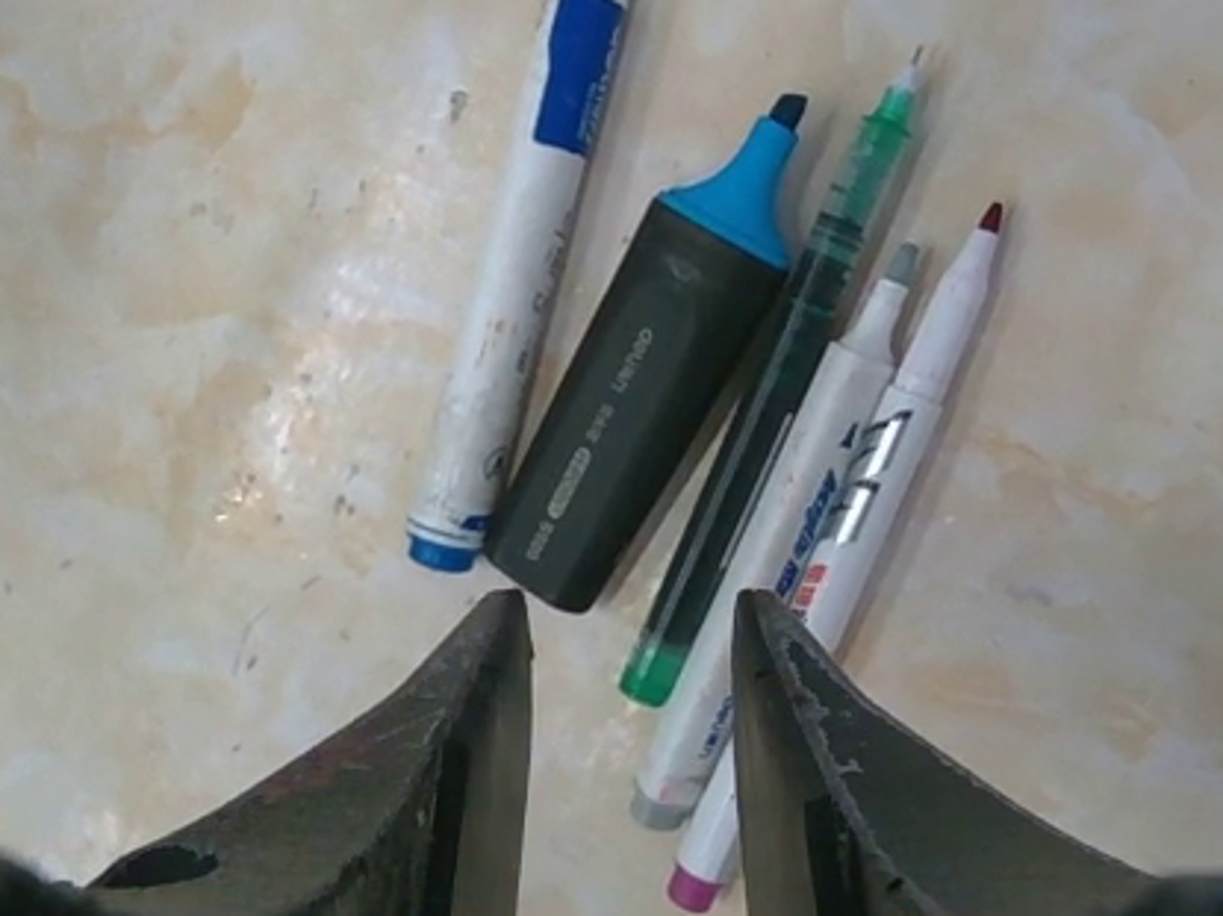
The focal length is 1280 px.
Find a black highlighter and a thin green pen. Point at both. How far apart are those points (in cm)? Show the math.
Black highlighter: pixel (688, 301), depth: about 21.8 cm
Thin green pen: pixel (817, 281), depth: about 21.8 cm
Gap in the image plane: about 2.2 cm
Depth gap = 21.8 - 21.8 = 0.0 cm
Total distance = sqrt(gap in the image plane^2 + depth gap^2) = sqrt(2.2^2 + 0.0^2) = 2.2 cm
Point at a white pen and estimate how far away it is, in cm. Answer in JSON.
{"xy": [478, 419], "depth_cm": 23.4}
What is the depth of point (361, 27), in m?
0.256
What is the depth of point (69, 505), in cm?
28.4
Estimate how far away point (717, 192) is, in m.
0.217
